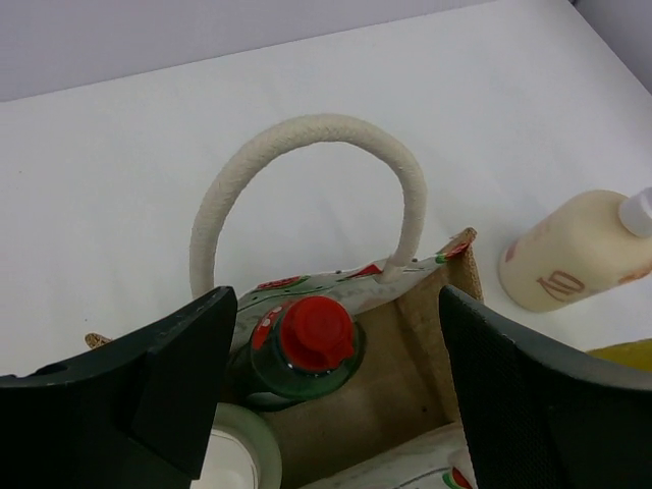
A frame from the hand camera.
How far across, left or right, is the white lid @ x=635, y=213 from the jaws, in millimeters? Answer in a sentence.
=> Measured sideways from the fingers, the position of the white lid @ x=635, y=213 is 207 millimeters to the right.
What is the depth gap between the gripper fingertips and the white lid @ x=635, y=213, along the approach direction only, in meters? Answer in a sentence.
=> The forward offset of the white lid @ x=635, y=213 from the gripper's fingertips along the gripper's pointing direction is 0.111 meters.
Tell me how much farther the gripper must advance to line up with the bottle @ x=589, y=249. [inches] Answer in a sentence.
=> The approach depth from the fingertips to the bottle @ x=589, y=249 is about 4.2 inches.
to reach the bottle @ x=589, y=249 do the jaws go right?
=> yes
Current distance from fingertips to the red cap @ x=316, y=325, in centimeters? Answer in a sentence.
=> The distance separating the red cap @ x=316, y=325 from the fingertips is 1.3 centimeters.
